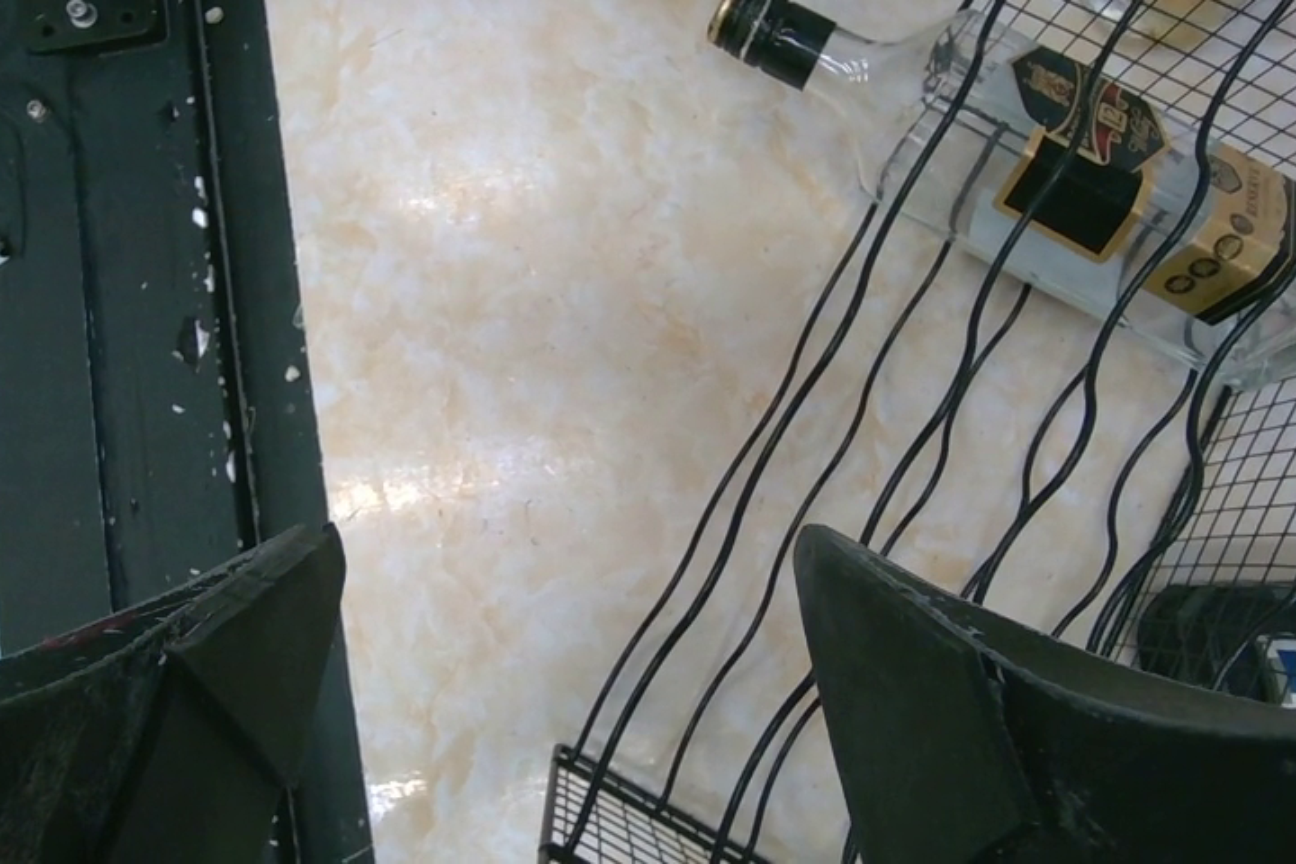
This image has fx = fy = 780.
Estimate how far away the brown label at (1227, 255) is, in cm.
30.3
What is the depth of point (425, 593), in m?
0.358
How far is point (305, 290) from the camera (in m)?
0.379
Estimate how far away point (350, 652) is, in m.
0.355
